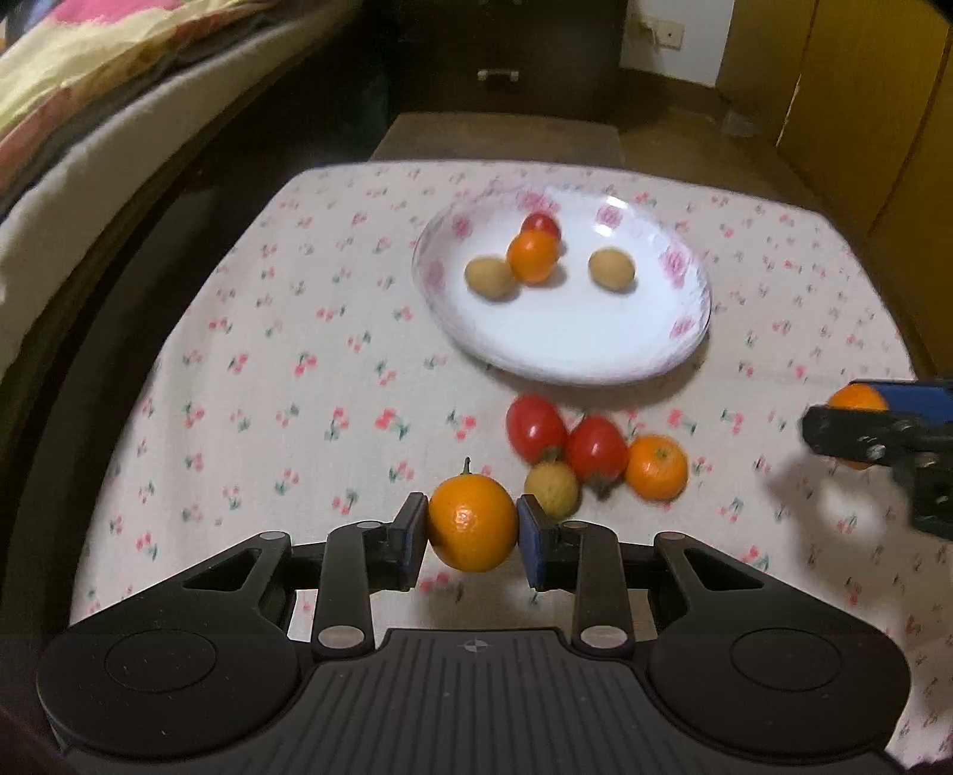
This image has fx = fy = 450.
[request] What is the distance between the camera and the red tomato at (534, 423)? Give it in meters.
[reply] approx. 0.207 m
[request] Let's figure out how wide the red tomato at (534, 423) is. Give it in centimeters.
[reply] approx. 2.6 cm
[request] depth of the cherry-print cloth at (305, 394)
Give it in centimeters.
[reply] approx. 24.0 cm
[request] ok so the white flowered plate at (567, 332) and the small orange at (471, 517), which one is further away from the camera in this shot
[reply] the white flowered plate
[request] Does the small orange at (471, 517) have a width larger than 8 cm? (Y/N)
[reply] N
